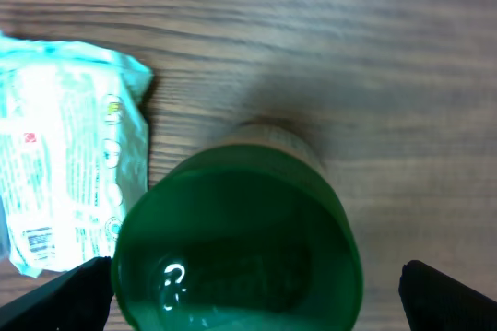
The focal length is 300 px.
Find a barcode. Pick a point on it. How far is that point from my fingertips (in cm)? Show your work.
Where the fingertips would meet: at (258, 274), depth: about 9.5 cm
Barcode: at (41, 244), depth: about 15.1 cm
Ahead = object depth - fingertip depth = 15.1 - 9.5 = 5.6 cm
Right of the fingertips: about -11.0 cm
Down from the fingertips: about 0.6 cm
Straight-line distance = sqrt(ahead^2 + right^2 + down^2) = sqrt(5.6^2 + (-11.0)^2 + 0.6^2) = 12.4 cm
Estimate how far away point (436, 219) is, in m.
0.15
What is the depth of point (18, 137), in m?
0.13
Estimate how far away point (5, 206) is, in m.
0.14
